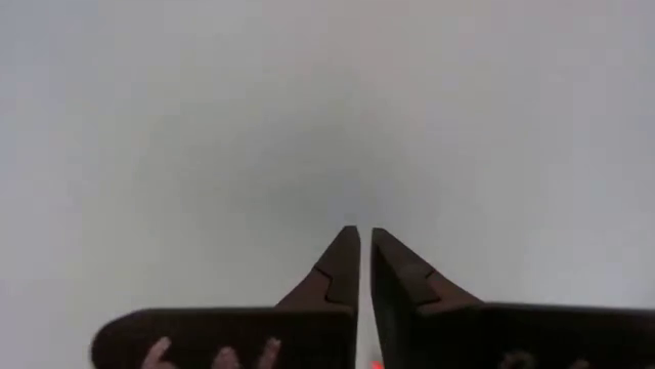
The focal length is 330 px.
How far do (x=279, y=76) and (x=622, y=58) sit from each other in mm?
133

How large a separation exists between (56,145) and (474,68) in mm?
146

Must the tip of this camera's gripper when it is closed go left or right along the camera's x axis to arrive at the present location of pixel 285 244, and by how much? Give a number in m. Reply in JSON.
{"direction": "left", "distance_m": 0.028}

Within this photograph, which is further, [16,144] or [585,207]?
[585,207]

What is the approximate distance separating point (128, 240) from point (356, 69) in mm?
100

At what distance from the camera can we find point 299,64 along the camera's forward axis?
11.4 centimetres

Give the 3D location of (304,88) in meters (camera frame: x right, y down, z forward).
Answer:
(-0.009, -0.034, 0.115)

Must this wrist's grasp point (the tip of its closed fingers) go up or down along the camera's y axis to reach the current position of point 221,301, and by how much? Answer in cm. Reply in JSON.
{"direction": "down", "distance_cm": 2.5}

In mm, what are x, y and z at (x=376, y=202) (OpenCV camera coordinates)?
(17, 6, 126)

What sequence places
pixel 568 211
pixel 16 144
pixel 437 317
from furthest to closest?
pixel 568 211 → pixel 16 144 → pixel 437 317

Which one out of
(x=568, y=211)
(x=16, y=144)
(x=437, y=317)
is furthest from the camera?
(x=568, y=211)

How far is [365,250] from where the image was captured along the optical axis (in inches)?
3.47

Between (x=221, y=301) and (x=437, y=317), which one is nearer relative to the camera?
(x=437, y=317)

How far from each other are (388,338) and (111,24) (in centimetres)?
12.2

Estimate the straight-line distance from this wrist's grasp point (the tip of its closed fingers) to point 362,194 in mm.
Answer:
22

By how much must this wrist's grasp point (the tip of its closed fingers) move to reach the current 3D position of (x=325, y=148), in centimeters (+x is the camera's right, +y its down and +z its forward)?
(-1.2, -3.2, 1.1)

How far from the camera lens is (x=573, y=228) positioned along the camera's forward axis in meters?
0.140

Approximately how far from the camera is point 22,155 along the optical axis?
10.7 centimetres

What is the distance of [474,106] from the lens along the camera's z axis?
4.90 inches

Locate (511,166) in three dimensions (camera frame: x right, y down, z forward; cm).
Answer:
(7.1, -0.8, 13.1)

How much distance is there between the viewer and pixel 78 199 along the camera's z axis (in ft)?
0.365

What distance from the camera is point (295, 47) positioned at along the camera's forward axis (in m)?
0.112

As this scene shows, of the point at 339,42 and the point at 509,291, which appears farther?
the point at 509,291

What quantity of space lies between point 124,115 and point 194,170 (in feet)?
0.093

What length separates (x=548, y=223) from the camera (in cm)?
13.8

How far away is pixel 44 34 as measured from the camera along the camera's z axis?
10.2 cm

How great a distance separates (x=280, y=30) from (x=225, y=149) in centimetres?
4.4
